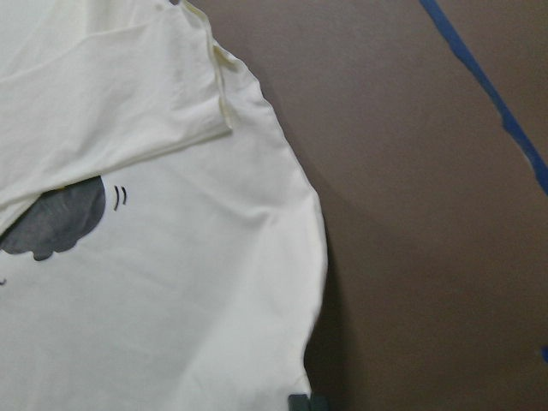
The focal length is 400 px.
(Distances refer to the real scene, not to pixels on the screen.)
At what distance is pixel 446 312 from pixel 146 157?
10.53 inches

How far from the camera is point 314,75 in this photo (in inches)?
12.63

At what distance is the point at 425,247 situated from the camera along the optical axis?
0.916ft

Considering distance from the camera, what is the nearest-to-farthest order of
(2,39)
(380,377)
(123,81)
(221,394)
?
(221,394) < (380,377) < (123,81) < (2,39)

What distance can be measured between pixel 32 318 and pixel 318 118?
0.30 metres

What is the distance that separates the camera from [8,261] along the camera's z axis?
1.206 feet

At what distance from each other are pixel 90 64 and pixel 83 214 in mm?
143

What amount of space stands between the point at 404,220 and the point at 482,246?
53mm

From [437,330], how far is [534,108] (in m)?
0.17

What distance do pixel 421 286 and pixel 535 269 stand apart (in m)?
0.07

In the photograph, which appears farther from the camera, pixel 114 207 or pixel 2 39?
pixel 2 39

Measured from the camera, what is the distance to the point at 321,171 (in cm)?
30.7

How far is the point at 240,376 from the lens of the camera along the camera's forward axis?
0.799 feet

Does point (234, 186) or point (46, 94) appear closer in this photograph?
point (234, 186)

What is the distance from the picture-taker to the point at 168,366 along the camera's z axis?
0.31 metres

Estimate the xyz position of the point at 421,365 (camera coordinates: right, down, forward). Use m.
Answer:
(0.099, 0.109, 0.268)

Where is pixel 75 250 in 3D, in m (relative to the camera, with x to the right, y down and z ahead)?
(-0.177, 0.041, 0.351)

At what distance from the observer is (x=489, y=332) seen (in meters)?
0.26

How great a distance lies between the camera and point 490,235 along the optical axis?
27.0cm

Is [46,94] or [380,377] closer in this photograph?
[380,377]

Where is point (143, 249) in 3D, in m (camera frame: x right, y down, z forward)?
(-0.111, 0.038, 0.333)

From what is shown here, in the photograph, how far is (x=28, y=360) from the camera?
341 mm

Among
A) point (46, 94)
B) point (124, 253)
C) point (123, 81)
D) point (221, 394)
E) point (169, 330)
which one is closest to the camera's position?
point (221, 394)
